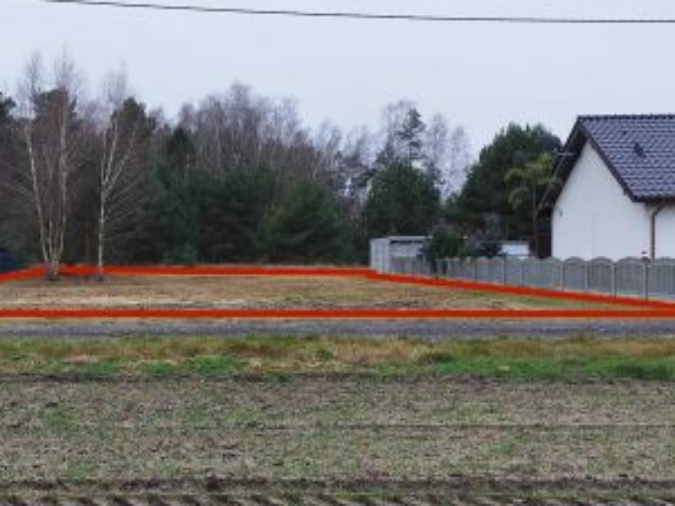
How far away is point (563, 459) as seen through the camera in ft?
27.4

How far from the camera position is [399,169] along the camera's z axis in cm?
7773

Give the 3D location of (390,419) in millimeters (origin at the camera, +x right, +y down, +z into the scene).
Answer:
(476, 1514, 10232)

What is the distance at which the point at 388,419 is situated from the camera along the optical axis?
10.2 m

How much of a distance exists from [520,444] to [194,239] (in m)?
62.1

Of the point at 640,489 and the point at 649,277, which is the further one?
the point at 649,277

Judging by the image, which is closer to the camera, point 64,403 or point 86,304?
point 64,403

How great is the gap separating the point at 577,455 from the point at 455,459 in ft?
3.12

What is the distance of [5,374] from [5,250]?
53.1 meters

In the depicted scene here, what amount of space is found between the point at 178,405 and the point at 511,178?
173 ft

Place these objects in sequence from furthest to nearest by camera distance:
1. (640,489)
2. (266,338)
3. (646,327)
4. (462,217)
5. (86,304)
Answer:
(462,217)
(86,304)
(646,327)
(266,338)
(640,489)

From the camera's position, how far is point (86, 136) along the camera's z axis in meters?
59.7

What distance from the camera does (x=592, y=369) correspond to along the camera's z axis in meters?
13.9

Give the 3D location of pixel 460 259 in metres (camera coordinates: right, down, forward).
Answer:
(5.25, 0.33, 49.55)

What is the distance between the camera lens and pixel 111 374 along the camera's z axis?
13.4 m

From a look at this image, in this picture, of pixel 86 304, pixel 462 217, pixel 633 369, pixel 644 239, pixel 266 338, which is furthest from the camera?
pixel 462 217

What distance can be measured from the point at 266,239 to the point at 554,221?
25966 mm

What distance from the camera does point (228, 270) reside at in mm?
67634

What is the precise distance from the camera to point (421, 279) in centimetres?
5357

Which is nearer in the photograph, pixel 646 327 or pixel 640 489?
pixel 640 489

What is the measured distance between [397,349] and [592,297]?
19.5 m

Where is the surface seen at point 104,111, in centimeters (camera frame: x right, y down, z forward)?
(-1440, -876, 6915)

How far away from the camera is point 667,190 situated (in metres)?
39.4
